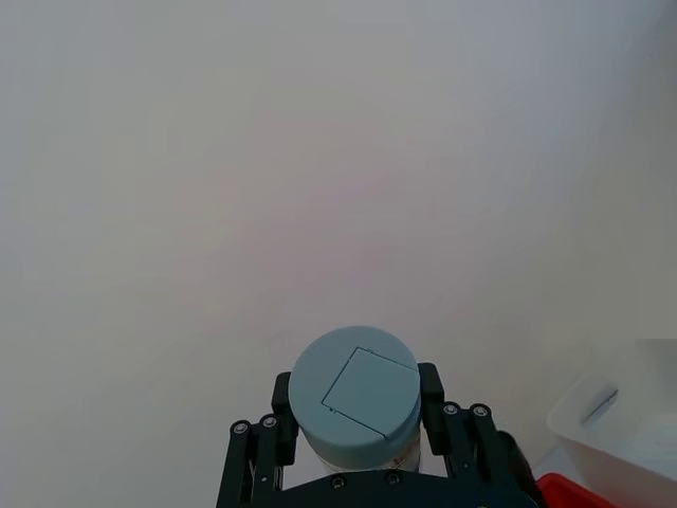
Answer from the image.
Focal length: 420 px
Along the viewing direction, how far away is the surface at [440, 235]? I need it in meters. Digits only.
0.528

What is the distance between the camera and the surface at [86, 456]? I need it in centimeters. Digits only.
39.0

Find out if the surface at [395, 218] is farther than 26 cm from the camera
yes

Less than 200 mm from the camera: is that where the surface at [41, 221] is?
no

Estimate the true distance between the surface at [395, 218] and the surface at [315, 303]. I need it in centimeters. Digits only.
14.0

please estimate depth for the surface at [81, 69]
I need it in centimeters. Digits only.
38.7

